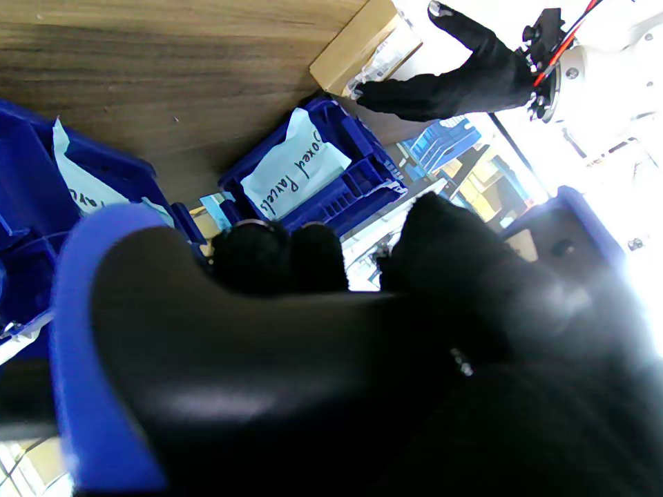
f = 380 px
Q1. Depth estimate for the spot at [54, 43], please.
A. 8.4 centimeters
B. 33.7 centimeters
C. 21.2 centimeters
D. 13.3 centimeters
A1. C

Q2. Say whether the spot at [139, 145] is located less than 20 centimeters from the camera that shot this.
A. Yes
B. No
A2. B

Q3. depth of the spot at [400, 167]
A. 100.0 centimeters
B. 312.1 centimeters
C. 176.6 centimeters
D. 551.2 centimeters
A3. A

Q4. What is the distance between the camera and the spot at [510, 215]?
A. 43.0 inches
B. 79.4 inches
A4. A

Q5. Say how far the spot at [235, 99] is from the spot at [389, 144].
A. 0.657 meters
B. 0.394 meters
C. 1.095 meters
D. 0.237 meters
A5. A

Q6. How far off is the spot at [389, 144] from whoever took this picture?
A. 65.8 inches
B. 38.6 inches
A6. B

